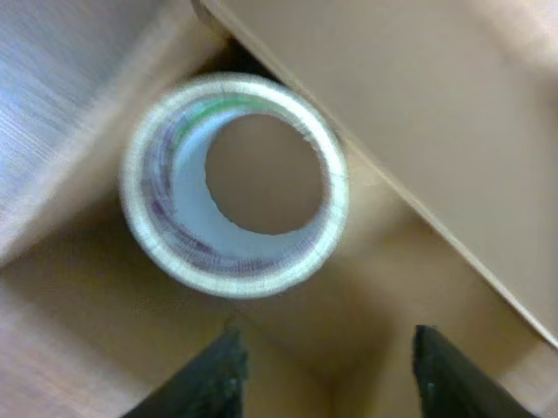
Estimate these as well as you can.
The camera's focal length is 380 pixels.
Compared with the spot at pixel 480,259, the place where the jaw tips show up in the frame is lower.
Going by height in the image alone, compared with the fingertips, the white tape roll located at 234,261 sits higher.
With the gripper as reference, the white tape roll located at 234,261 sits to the left.
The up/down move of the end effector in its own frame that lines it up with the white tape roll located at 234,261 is 0.035 metres down.
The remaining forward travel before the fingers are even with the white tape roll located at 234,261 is 0.093 metres.
